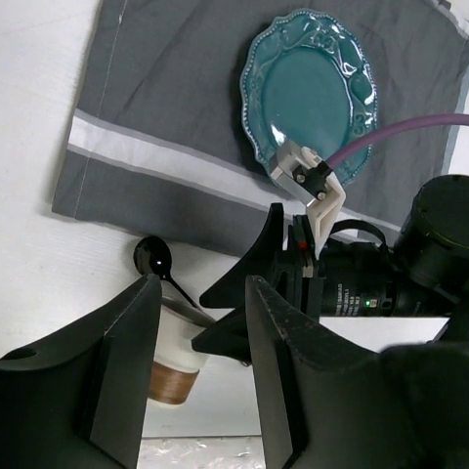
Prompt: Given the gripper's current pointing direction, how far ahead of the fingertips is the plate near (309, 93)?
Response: Roughly 0.326 meters.

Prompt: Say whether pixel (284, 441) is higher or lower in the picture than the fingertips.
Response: Lower.

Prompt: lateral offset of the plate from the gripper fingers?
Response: Right by 0.115 meters.

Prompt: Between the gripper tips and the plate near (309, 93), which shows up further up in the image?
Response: The plate near (309, 93).

